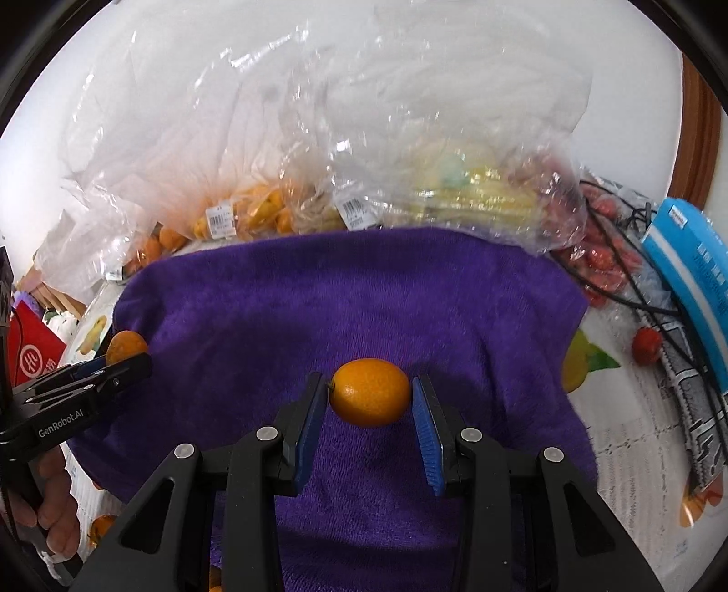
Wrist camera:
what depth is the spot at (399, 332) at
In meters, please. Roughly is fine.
around 0.17 m

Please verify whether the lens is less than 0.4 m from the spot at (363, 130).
yep

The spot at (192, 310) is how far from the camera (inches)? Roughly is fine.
around 8 in

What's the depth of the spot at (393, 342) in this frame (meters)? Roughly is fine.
around 0.17 m

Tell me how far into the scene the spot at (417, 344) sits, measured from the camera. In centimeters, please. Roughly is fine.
around 16 cm

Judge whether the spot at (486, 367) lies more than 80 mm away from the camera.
yep

